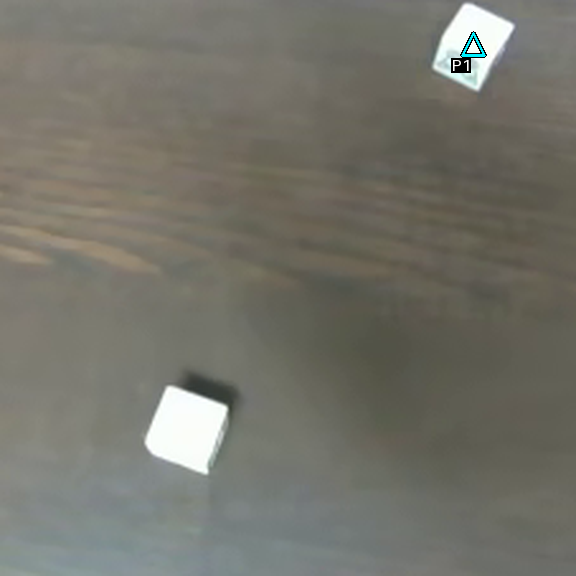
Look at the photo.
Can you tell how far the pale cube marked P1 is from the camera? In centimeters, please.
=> 45.0 centimetres
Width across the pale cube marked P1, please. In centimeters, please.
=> 3.3 centimetres
